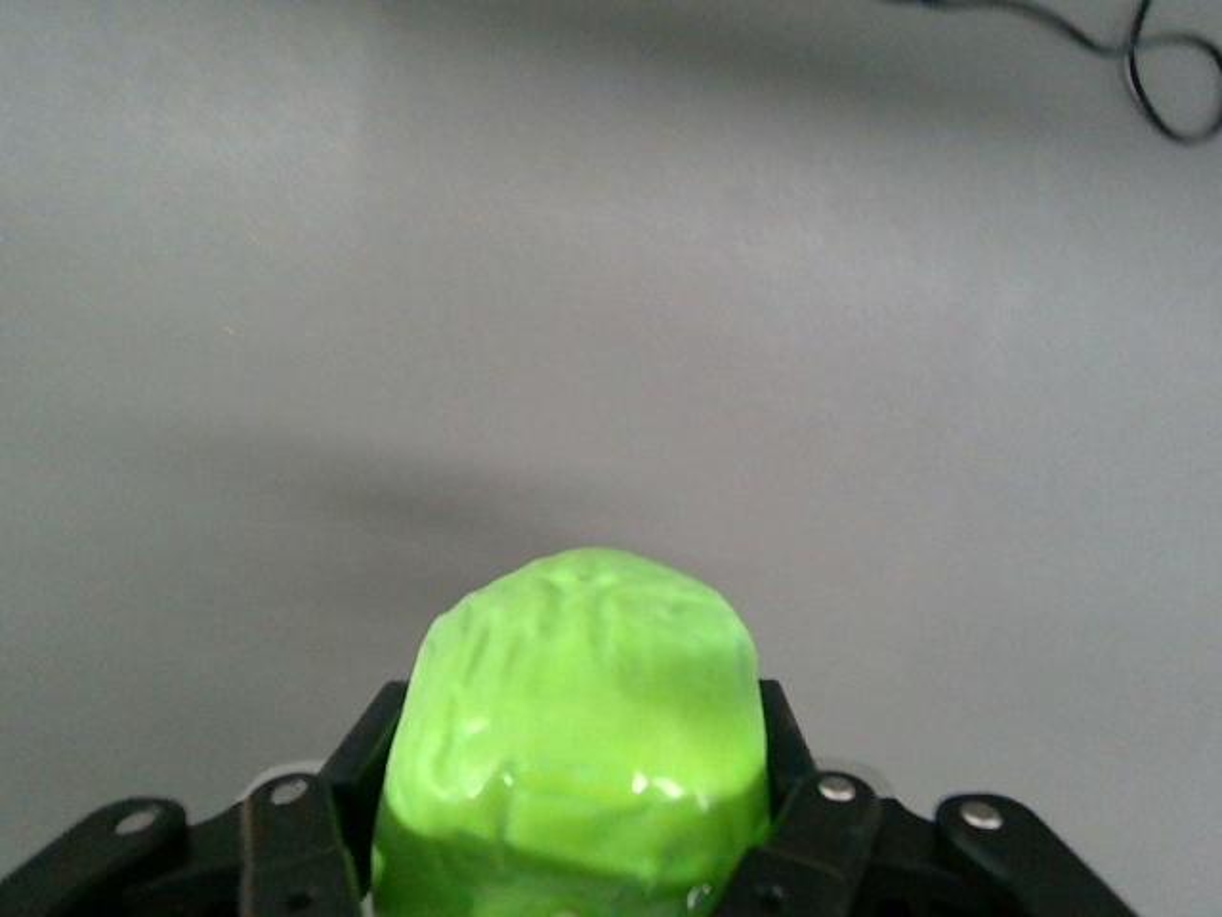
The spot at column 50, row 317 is 0.00 meters above the tabletop.
